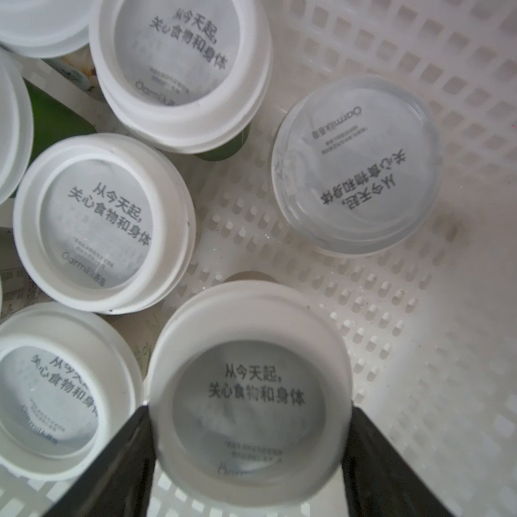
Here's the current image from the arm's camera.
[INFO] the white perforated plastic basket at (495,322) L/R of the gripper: Right
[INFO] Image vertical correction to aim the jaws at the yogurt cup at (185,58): Up
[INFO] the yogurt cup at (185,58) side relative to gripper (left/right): Left
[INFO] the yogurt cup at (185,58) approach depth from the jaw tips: 7.0 cm
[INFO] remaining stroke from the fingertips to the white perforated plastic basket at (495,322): 5.4 cm
